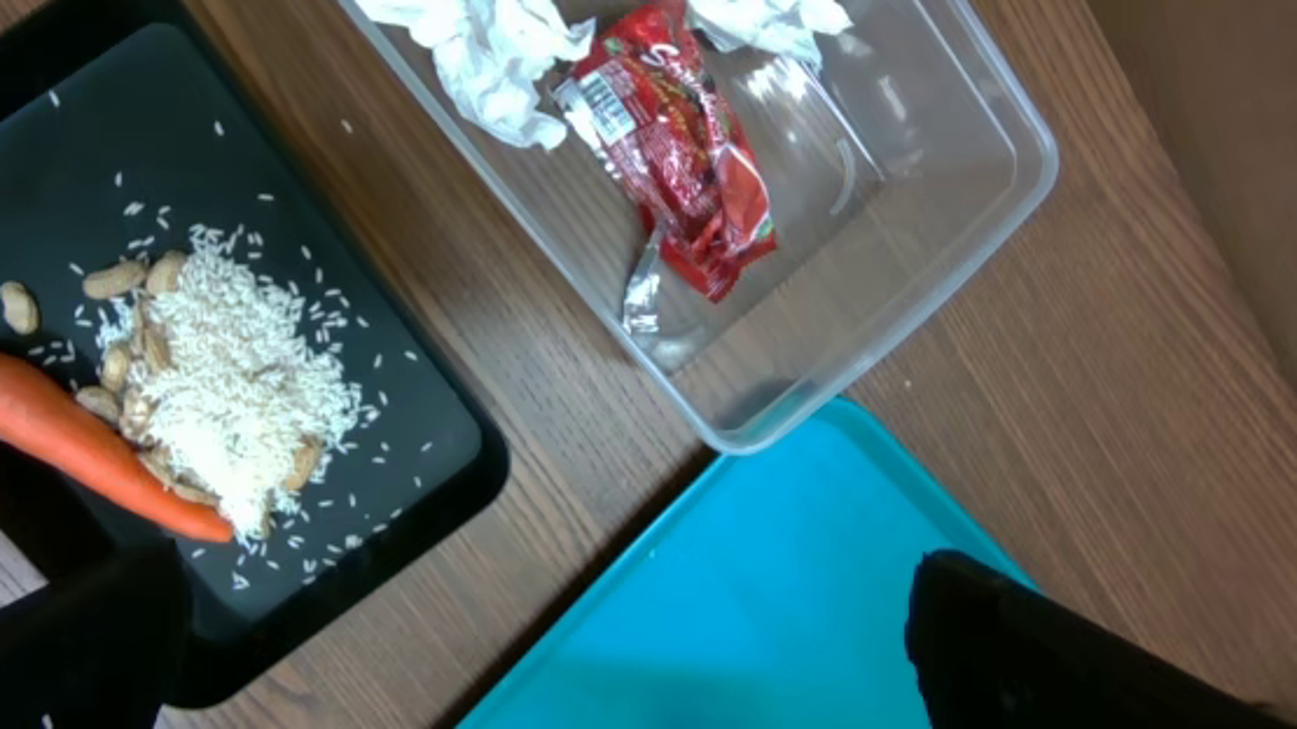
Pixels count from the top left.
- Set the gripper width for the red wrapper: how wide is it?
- about 6.2 cm
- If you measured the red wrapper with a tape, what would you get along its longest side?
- about 12.4 cm
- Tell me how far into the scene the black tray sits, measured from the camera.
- about 33.0 cm
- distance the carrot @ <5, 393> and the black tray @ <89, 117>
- about 12.2 cm
